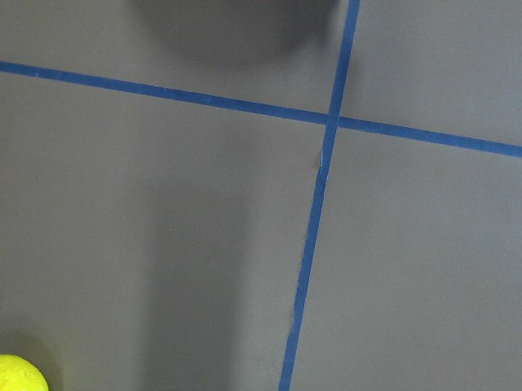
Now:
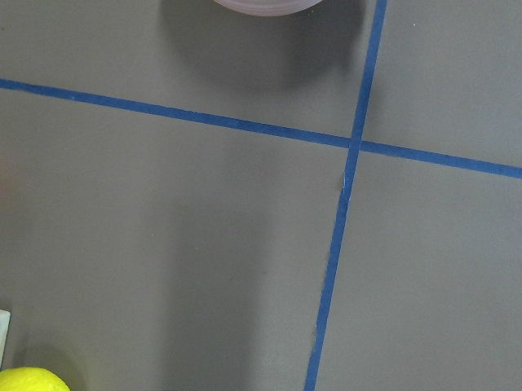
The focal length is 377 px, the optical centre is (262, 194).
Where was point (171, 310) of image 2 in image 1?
[146, 294]
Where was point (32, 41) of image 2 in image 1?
out of view
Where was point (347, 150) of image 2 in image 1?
[324, 126]
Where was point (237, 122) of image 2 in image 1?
[211, 99]
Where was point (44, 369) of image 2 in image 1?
[16, 356]
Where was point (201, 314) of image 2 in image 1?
[177, 297]
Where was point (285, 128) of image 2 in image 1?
[261, 104]
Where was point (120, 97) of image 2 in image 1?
[87, 73]
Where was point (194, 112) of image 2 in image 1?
[166, 89]
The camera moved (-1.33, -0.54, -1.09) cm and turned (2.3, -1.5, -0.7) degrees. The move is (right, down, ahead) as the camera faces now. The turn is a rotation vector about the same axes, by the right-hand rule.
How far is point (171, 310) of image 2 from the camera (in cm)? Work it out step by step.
Same point in image 1: (146, 294)
Lens distortion: small
With the camera's turn undone = (146, 294) rotated by (-2.3, 1.5, 0.7) degrees = (154, 308)
Disparity in x = 154 - 171 = -17 px
Pixels from centre = 154 - 262 = -108 px
Depth = (focal length · move right - pixels from centre · move ahead) / disparity = (377 · (-1.33) - (-108) · (-1.09)) / (-17) = (-501.41 - 117.72) / (-17) = -619.13 / (-17) = 36.4 cm
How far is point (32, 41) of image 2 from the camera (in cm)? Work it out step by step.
Same point in image 1: out of view, so can't triangulate
Depth by eye ≈ 39.2 cm
